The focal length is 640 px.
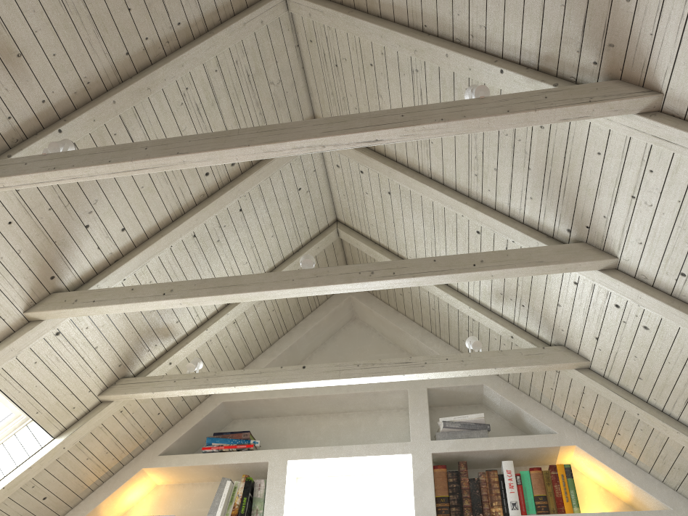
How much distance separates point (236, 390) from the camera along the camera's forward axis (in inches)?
107

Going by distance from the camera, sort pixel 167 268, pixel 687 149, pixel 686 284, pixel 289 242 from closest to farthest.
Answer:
pixel 687 149, pixel 686 284, pixel 167 268, pixel 289 242

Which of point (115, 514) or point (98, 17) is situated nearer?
point (98, 17)

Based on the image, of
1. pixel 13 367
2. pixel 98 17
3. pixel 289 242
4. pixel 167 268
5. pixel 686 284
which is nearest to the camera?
pixel 686 284

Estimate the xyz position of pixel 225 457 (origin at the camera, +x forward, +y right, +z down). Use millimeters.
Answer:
(3067, -589, 986)

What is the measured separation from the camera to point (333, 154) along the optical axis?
3.02m

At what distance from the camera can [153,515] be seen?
10.2 feet

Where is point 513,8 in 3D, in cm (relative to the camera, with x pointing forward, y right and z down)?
(185, 46, -68)

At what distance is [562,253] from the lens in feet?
7.05

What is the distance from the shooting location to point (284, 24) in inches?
103

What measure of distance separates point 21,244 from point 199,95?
0.84 m

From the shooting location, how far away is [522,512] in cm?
270

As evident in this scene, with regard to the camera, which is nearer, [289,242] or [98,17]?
[98,17]

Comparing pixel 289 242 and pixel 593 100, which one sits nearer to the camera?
pixel 593 100

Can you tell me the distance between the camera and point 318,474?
3.12 metres

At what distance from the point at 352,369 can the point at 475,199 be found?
86 centimetres

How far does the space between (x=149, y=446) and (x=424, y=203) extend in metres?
1.84

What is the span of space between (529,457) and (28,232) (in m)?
2.34

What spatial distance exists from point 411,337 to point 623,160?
5.74ft

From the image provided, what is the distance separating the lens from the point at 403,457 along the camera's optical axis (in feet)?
9.71

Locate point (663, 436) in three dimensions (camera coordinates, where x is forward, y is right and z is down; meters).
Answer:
(2.47, 1.27, 0.70)

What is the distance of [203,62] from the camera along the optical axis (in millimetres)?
2381

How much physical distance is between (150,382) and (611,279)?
193 centimetres
